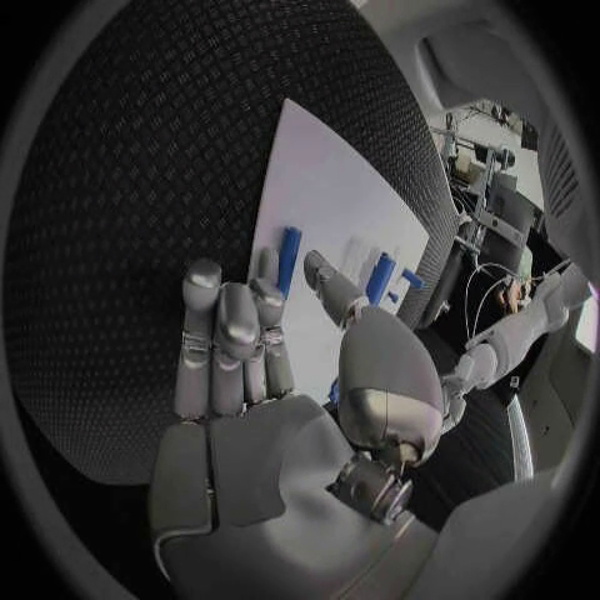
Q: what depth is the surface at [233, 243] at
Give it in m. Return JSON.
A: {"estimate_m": 0.118}
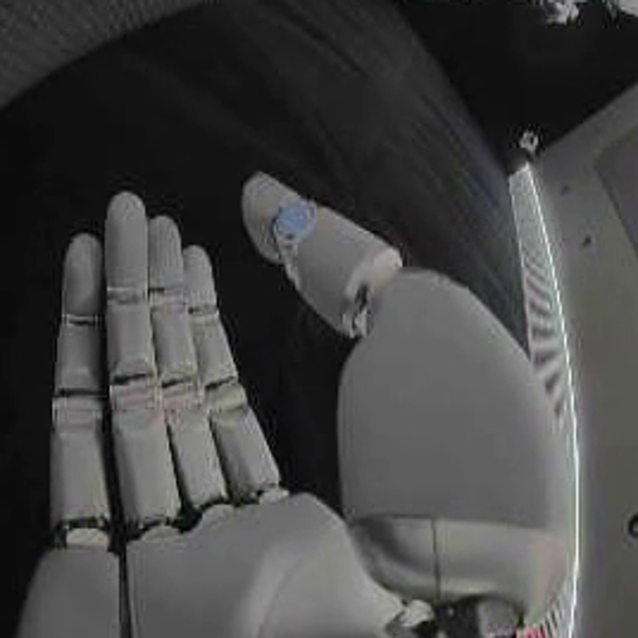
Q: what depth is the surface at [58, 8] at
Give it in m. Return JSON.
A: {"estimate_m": 0.121}
